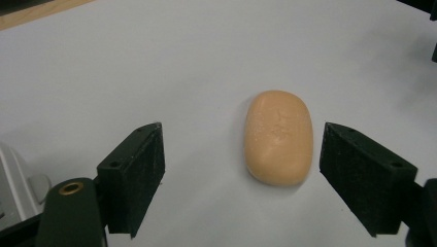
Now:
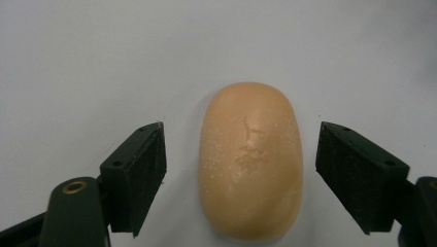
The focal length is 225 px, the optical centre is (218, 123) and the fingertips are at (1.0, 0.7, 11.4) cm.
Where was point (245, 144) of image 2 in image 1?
[278, 123]
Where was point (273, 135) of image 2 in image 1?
[296, 121]
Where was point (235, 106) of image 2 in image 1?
[271, 102]
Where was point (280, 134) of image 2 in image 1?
[300, 121]
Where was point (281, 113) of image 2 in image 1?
[301, 109]
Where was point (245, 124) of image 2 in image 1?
[278, 112]
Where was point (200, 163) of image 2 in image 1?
[247, 132]
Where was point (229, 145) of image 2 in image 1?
[267, 123]
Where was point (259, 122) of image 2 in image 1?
[287, 112]
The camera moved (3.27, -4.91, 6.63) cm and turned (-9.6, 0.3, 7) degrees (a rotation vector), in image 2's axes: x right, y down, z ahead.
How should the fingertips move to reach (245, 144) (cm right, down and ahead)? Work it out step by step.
Match in image 1: (278, 123)
Lens distortion: small
With the camera's turn undone = (278, 123) rotated by (9.6, -0.3, -7) degrees = (275, 78)
Disparity in y = 78 - 144 = -66 px
Pixels from centre = 78 - 123 = -45 px
Depth = (focal length × move down - pixels from centre × move ahead) / disparity = (225 × (-4.91) - (-45) × 6.63) / (-66) = (-1104.75 - (-298.35)) / (-66) = -806.4 / (-66) = 12.2 cm
Right of the camera = (x - centre x) × depth / focal length = (245 - 218) × 12.2 / 225 = 1.5 cm
Down from the camera = (y - centre y) × depth / focal length = (144 - 123) × 12.2 / 225 = 1.1 cm
From the fingertips = (right, down, depth) - fingertips = (1.5, 1.1, 12.2) - (1.0, 0.7, 11.4) = (0.5, 0.4, 0.8) cm
Would the fingertips close on that exact spot? maybe
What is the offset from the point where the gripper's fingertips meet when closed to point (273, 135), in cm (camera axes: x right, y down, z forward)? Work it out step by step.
Match in image 1: (296, 121)
Lens distortion: small
With the camera's turn undone = (296, 121) rotated by (9.6, -0.3, -7) degrees = (293, 73)
Disparity in y = 73 - 135 = -62 px
Pixels from centre = 73 - 123 = -50 px
Depth = (focal length × move down - pixels from centre × move ahead) / disparity = (225 × (-4.91) - (-50) × 6.63) / (-62) = (-1104.75 - (-331.5)) / (-62) = -773.25 / (-62) = 12.5 cm
Right of the camera = (x - centre x) × depth / focal length = (273 - 218) × 12.5 / 225 = 3.1 cm
Down from the camera = (y - centre y) × depth / focal length = (135 - 123) × 12.5 / 225 = 0.7 cm
From the fingertips = (right, down, depth) - fingertips = (3.1, 0.7, 12.5) - (1.0, 0.7, 11.4) = (2.1, 0.0, 1.1) cm
Would the fingertips close on that exact spot? maybe
